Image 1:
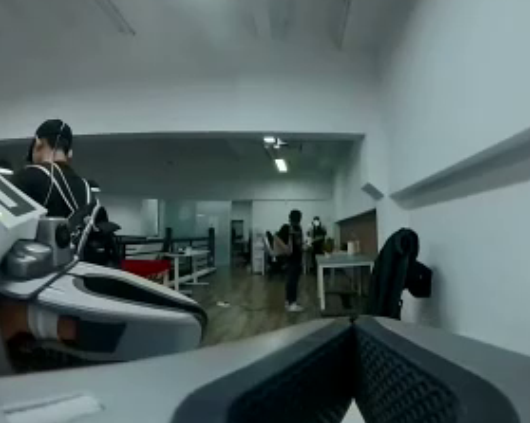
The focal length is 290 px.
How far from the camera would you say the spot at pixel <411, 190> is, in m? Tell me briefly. Maybe 2.20 m.
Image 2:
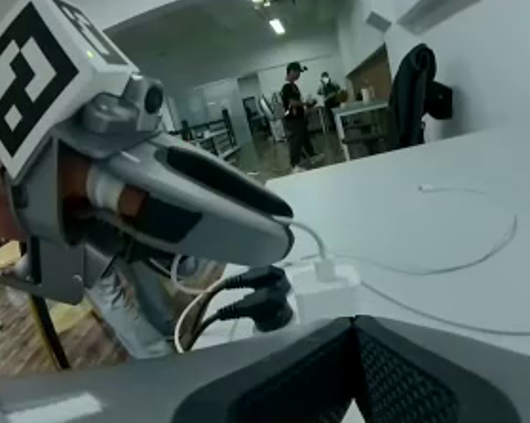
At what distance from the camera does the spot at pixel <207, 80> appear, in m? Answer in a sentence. I'd estimate 5.50 m.
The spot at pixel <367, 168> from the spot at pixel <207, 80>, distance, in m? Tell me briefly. Approximately 5.55 m.
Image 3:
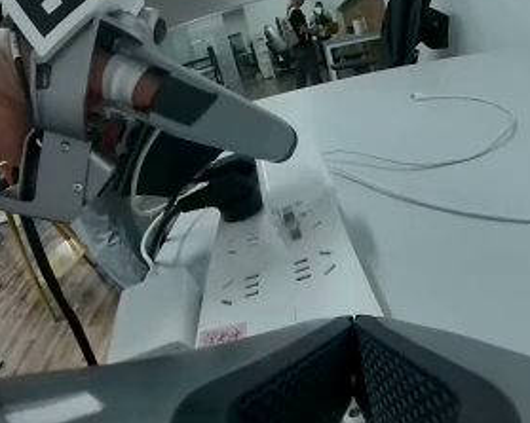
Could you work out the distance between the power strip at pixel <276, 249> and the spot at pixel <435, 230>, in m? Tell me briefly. 0.11 m
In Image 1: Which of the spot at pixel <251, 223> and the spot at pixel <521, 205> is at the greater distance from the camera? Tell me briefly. The spot at pixel <251, 223>.
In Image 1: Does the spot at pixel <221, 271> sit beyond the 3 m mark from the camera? yes
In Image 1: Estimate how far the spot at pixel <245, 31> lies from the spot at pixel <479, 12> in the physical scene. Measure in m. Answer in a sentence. That's roughly 2.83 m.
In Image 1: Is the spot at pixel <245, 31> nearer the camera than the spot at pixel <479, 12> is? no
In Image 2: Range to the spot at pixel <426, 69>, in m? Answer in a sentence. It's roughly 1.37 m from the lens.
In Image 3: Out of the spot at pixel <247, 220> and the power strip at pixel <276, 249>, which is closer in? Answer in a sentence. The power strip at pixel <276, 249> is nearer.
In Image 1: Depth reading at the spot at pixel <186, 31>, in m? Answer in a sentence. I'd estimate 3.20 m.
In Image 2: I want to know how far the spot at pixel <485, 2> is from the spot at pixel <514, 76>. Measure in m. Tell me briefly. Close to 0.46 m.
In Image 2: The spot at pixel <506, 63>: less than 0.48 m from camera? no
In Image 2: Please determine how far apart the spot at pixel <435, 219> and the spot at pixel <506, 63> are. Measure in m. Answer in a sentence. They're about 1.29 m apart.
